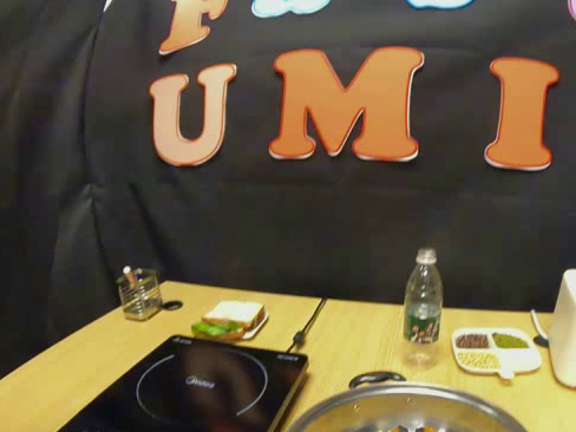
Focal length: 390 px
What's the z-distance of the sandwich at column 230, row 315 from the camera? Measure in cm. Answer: 73.3
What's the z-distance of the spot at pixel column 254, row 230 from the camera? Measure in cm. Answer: 98.7
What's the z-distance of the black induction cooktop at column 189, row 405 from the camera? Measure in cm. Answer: 41.5
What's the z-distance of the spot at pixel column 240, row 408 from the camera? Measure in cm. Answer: 40.7
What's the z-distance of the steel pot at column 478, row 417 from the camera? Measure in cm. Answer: 33.4
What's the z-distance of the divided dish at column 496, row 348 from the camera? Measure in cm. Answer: 53.6
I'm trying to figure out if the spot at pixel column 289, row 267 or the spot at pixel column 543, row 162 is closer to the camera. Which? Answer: spot at pixel column 543, row 162
